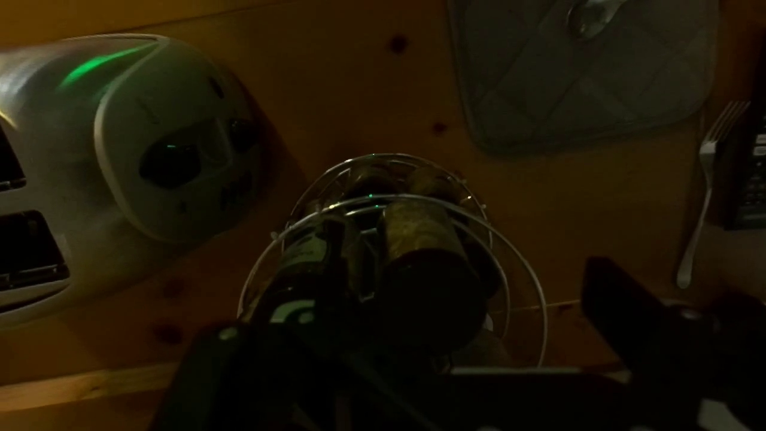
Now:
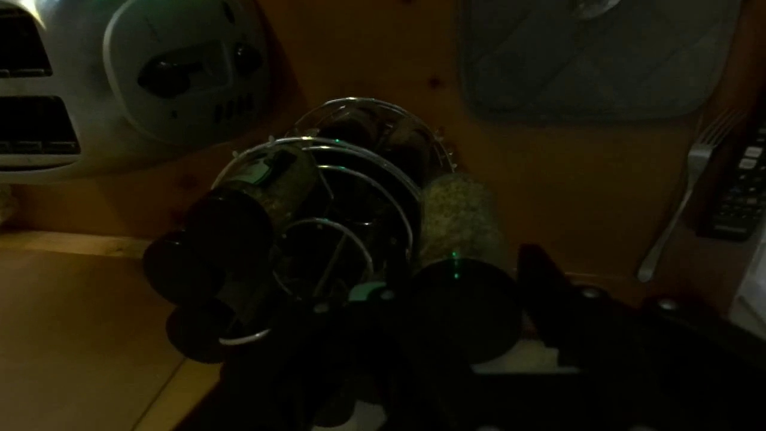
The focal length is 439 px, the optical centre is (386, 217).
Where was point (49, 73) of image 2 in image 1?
[19, 183]
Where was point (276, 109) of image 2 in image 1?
[270, 186]
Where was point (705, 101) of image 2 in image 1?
[705, 99]
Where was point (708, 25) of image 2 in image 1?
[694, 28]
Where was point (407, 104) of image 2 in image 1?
[414, 155]
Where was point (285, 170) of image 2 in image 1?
[342, 240]
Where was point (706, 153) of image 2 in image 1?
[713, 150]
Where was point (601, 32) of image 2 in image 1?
[598, 50]
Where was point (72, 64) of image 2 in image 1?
[53, 166]
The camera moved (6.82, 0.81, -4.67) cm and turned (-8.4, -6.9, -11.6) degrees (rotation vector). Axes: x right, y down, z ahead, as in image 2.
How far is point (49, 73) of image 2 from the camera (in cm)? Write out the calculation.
Same point in image 1: (19, 183)
Lens distortion: small
With the camera's turn undone = (19, 183) rotated by (8.4, 6.9, 11.6) degrees = (110, 58)
Shift in x = 110 - 49 = 61 px
Pixels from centre = 110 - 386 = -276 px
Depth = (focal length × move right - pixels from centre × move ahead) / shift = (439 × 6.82 - (-276) × (-4.67)) / 61 = (2993.98 - 1288.92) / 61 = 1705.06 / 61 = 28.0 cm
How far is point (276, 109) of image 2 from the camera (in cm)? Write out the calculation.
Same point in image 1: (270, 186)
Lens distortion: small
With the camera's turn undone = (270, 186) rotated by (8.4, 6.9, 11.6) degrees = (338, 104)
Shift in x = 338 - 276 = 62 px
Pixels from centre = 338 - 386 = -48 px
Depth = (focal length × move right - pixels from centre × move ahead) / shift = (439 × 6.82 - (-48) × (-4.67)) / 62 = (2993.98 - 224.16) / 62 = 2769.82 / 62 = 44.7 cm
